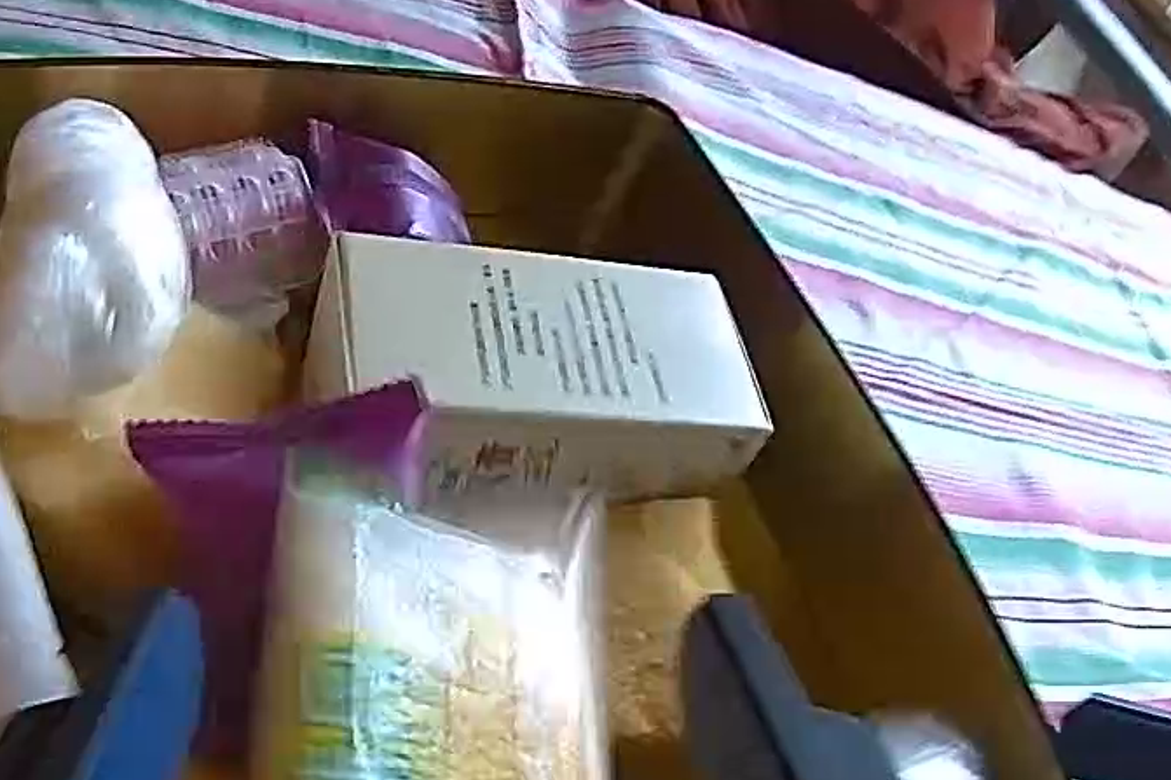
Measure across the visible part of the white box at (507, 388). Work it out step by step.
Physical span ≈ 10.3 cm
Opposite edges: (306, 366), (769, 417)
Apparent span = sqrt((769 - 306)^2 + (417 - 366)^2) = 466 px
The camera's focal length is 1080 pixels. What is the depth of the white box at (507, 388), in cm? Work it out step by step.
Distance from the camera = focal length * physical span / apparent span = 1080 * 10.3 / 466 = 23.9 cm
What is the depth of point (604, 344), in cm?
23.5
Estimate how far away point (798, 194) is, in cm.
41.8
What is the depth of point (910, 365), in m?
0.36
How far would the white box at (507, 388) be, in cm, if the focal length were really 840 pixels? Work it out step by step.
Distance from the camera = focal length * physical span / apparent span = 840 * 10.3 / 466 = 18.6 cm
